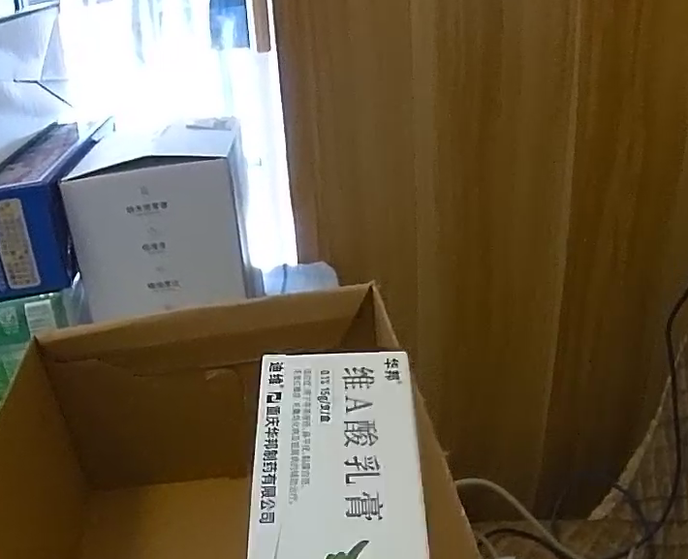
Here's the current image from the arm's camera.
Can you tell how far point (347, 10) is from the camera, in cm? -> 66.4 cm
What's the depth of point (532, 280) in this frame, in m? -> 0.811 m
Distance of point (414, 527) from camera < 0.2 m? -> yep
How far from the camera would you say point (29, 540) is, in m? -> 0.345 m
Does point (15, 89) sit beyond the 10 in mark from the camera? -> yep
